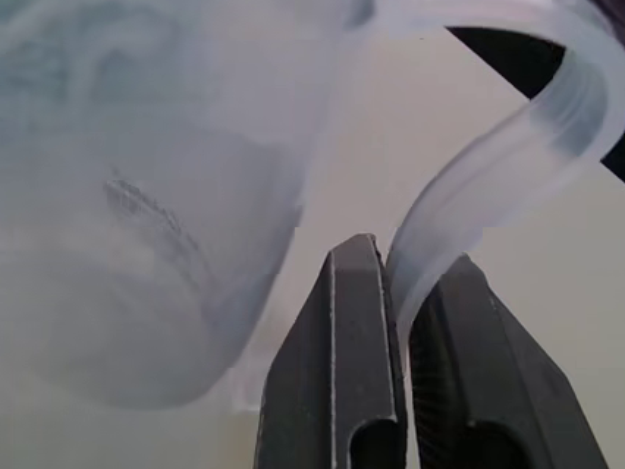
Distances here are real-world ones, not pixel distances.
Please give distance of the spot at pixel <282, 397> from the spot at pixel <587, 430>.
~0.033 metres
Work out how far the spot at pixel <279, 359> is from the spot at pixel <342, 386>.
It comes to 0.010 metres.
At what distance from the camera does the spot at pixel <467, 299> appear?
Somewhere near 0.072 metres.
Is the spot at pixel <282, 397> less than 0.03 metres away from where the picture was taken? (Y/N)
N.
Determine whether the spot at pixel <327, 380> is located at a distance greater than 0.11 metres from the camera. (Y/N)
N.
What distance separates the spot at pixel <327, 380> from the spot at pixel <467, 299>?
Best guess: 0.021 metres.
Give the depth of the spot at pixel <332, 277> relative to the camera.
The spot at pixel <332, 277> sits about 0.074 metres away.
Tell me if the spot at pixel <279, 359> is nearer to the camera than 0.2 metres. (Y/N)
Y.
